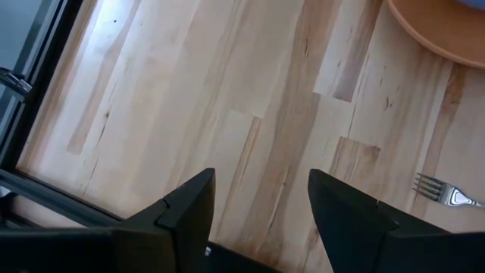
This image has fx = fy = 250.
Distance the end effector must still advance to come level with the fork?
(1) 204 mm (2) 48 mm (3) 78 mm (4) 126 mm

(4) 126 mm

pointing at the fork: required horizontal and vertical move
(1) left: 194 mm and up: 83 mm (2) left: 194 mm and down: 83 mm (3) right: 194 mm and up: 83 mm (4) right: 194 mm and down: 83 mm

(4) right: 194 mm and down: 83 mm

